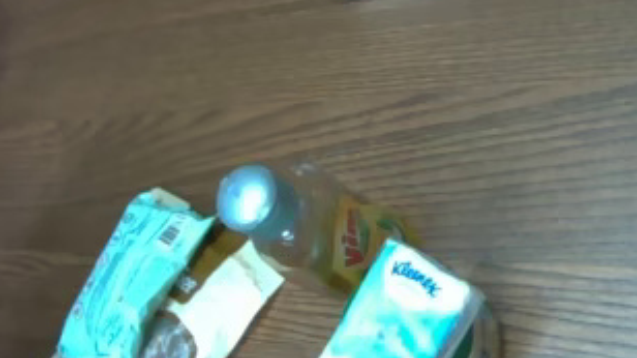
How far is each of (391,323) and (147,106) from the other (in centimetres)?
37.1

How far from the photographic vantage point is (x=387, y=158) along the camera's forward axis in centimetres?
46.8

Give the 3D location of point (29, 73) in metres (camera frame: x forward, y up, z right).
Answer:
(0.707, 0.103, -0.279)

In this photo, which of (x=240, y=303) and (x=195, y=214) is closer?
(x=240, y=303)

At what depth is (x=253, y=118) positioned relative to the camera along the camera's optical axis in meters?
0.542

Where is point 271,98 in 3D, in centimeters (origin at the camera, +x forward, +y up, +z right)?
(53.9, 6.3, -3.4)

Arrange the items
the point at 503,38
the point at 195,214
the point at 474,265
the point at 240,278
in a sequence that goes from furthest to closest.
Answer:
the point at 195,214 > the point at 240,278 > the point at 503,38 > the point at 474,265

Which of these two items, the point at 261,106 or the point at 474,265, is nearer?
the point at 474,265

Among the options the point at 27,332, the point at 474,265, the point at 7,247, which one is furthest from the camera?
the point at 7,247

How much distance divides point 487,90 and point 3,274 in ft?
1.483

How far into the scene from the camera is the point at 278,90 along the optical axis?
539 mm

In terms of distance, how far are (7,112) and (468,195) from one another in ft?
1.604

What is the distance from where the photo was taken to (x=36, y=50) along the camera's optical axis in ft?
2.339

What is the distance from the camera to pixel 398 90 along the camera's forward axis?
0.481 meters

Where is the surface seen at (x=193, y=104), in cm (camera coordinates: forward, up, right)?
(58.1, 6.2, -10.1)

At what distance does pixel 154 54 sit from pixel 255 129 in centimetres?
14.8

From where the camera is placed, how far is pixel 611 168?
386 millimetres

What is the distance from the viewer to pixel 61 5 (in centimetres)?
72.0

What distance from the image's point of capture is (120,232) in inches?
20.50

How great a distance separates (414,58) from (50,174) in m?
0.355

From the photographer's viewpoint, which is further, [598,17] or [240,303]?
[240,303]

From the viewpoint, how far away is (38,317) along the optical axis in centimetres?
59.1

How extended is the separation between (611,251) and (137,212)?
34.2 cm
